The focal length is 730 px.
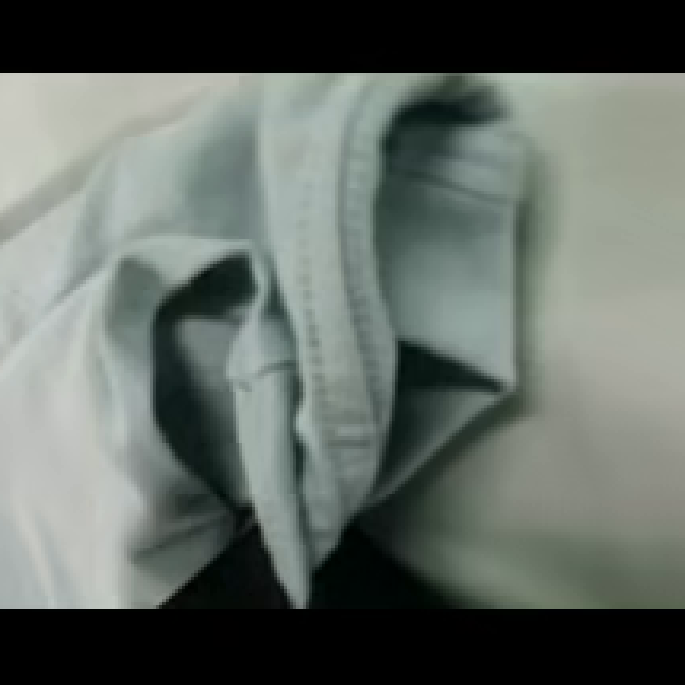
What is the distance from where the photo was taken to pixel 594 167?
11.3 centimetres

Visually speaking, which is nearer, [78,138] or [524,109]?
[524,109]

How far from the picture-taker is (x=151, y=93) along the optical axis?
0.525 ft

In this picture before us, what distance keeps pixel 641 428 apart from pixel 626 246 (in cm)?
2.9

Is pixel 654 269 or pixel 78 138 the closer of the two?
pixel 654 269

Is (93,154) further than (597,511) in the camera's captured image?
Yes

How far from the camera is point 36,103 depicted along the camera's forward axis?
0.184 m

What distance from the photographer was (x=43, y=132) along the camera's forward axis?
0.614ft

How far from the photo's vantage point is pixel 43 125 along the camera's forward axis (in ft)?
0.610

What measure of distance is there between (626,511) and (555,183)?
0.056 meters

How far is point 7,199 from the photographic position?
0.207 meters

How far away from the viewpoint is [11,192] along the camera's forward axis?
205 millimetres

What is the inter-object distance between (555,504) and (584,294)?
3.9 cm

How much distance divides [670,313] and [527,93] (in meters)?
0.039

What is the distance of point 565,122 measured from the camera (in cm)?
11.3

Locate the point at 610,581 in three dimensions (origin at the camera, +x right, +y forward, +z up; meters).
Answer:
(0.048, 0.132, -0.043)

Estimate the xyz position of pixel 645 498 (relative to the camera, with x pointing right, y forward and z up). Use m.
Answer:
(0.050, 0.123, -0.026)

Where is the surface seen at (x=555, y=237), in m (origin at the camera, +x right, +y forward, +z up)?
(0.034, 0.119, 0.017)

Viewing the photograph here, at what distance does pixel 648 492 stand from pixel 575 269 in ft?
0.127

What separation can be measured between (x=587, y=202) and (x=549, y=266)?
1.1cm

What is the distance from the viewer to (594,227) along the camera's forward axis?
11.5 cm
